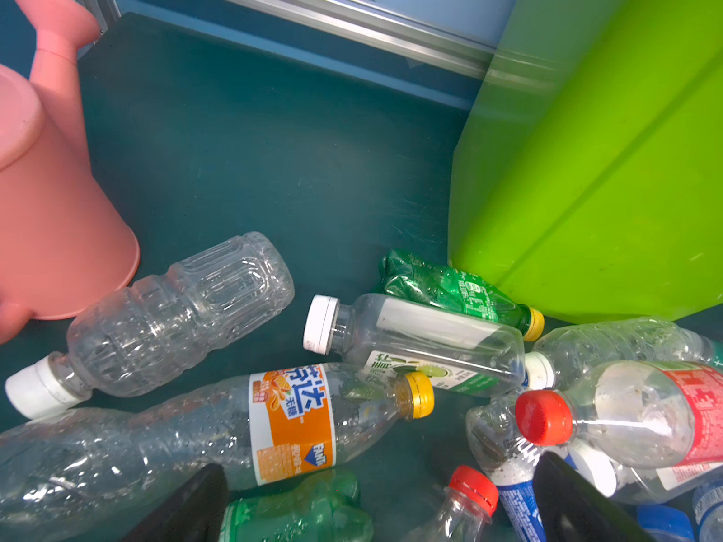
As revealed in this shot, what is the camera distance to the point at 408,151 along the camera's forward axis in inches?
15.56

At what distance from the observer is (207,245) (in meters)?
0.28

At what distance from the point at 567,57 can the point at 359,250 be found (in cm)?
20.0

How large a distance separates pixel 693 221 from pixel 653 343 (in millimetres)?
104

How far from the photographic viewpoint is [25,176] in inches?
6.51

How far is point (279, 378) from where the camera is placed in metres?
0.18

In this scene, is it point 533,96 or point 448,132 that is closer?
point 533,96

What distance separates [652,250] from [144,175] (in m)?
0.43

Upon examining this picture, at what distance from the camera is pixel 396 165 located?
0.38 m

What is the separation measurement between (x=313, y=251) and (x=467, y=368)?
16.9cm

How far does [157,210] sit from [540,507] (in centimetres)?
33.2

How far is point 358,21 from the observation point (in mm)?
370

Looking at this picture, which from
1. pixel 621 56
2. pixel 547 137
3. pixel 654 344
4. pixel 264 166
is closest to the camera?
pixel 621 56

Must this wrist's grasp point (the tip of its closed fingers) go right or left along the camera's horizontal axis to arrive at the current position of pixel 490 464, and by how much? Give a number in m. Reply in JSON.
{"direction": "right", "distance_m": 0.086}

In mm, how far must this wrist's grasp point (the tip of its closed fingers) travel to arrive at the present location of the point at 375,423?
102

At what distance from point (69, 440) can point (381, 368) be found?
6.74 inches

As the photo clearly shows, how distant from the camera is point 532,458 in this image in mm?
185

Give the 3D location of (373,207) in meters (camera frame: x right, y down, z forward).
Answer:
(0.013, -0.063, 0.337)

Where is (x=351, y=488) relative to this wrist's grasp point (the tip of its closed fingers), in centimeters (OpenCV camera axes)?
(-0.9, 6.1, 7.9)

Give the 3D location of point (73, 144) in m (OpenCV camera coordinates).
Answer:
(-0.189, -0.077, 0.214)

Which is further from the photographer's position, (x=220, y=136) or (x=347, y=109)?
(x=347, y=109)

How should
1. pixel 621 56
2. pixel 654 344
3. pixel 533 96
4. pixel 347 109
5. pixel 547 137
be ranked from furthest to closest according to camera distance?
pixel 347 109
pixel 654 344
pixel 533 96
pixel 547 137
pixel 621 56

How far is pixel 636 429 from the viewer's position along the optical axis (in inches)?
6.37

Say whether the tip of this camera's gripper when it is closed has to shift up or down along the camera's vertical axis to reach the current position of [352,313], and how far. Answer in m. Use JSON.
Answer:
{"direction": "up", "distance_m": 0.028}

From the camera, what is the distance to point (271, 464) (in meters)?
0.16

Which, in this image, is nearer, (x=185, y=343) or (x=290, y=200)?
(x=185, y=343)

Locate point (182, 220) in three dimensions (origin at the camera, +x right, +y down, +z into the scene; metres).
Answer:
(-0.161, -0.041, 0.285)
